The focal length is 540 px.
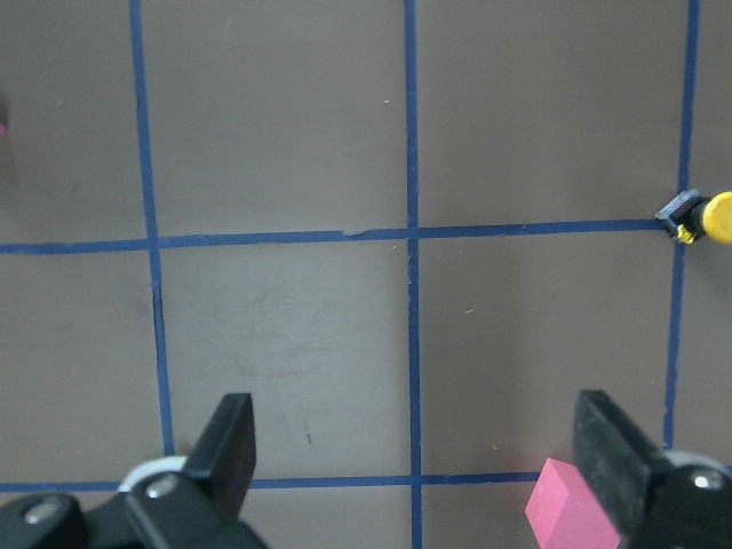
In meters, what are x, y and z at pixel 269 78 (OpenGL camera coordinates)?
(-0.092, 0.168, -0.462)

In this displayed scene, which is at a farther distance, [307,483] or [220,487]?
[307,483]

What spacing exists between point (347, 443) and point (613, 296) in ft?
0.922

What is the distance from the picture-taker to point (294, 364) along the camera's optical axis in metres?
0.499

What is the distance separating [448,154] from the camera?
0.468 m

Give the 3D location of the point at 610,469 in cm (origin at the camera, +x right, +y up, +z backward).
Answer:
(5.3, -4.5, -12.2)

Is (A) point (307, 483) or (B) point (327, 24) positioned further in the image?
(A) point (307, 483)

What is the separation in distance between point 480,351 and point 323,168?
21.9 centimetres

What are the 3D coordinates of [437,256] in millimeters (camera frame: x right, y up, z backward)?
(56, 14, -481)

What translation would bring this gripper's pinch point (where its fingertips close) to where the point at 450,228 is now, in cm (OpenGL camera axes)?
(5.5, 7.8, -31.8)

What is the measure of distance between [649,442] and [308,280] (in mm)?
392

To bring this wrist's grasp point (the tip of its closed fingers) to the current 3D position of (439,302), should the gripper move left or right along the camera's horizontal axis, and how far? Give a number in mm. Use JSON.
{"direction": "right", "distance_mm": 47}

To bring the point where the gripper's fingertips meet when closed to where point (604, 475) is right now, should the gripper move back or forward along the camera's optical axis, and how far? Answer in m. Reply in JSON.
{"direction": "back", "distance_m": 0.035}

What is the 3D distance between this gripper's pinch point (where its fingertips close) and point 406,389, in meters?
0.348

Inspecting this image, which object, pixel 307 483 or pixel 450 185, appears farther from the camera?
pixel 307 483

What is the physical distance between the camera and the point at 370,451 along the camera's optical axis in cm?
50.9

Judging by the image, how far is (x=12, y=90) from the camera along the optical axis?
468 mm

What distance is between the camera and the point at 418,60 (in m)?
0.457

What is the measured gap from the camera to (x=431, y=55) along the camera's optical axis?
1.497 feet

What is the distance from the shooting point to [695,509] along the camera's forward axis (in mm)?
89

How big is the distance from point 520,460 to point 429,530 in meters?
0.113

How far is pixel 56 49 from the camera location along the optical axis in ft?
1.516

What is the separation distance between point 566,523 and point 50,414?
0.482 metres

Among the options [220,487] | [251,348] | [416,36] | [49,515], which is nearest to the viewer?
[49,515]

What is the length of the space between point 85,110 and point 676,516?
0.522 metres

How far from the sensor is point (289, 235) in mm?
481

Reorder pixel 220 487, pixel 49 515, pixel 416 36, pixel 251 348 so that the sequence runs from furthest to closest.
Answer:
pixel 251 348 → pixel 416 36 → pixel 220 487 → pixel 49 515
